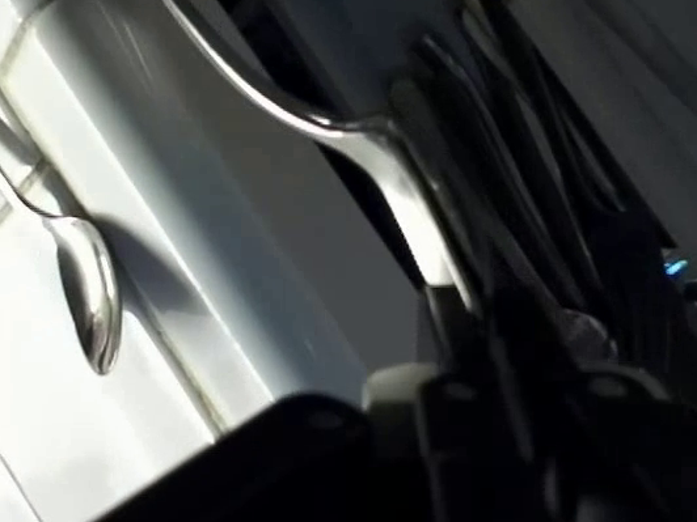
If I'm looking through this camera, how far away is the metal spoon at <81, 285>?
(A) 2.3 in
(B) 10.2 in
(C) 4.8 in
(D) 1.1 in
B
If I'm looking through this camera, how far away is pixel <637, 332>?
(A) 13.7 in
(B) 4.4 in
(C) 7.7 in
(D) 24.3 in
A
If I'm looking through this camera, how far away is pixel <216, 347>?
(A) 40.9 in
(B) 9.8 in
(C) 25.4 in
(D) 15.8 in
B
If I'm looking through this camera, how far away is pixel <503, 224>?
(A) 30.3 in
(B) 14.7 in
B
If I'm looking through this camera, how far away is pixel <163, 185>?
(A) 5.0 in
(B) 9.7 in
B
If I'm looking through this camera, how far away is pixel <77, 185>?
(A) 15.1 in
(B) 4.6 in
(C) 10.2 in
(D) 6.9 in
C
